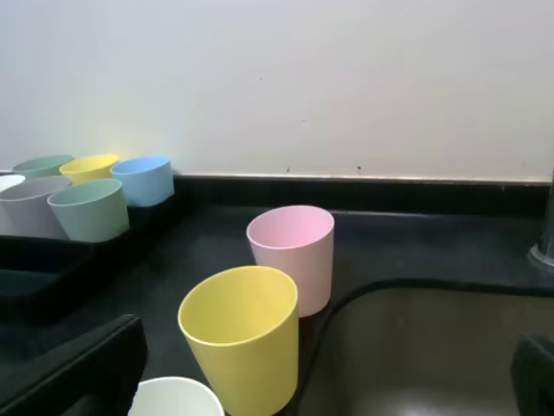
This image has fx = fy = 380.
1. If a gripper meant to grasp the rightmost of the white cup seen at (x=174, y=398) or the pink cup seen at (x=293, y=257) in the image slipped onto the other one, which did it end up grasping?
the white cup
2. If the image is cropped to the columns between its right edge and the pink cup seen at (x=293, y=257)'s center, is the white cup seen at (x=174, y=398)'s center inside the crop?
no
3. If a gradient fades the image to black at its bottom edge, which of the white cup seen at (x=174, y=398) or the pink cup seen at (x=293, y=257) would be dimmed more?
the white cup
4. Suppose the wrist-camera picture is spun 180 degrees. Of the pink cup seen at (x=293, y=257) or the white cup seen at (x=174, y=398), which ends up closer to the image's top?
the white cup
